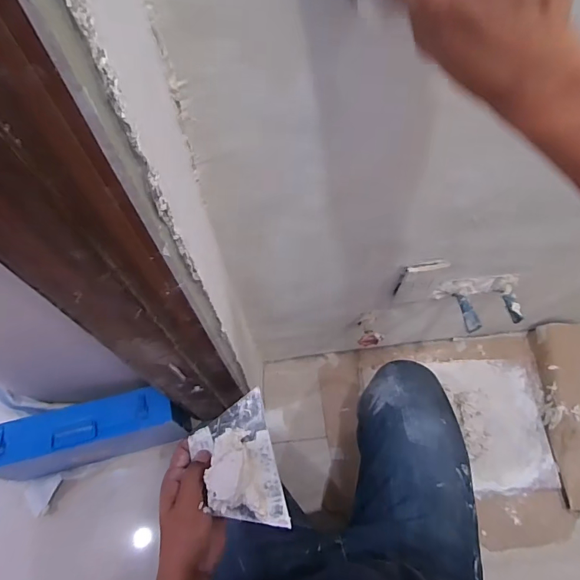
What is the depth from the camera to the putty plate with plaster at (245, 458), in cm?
44.1
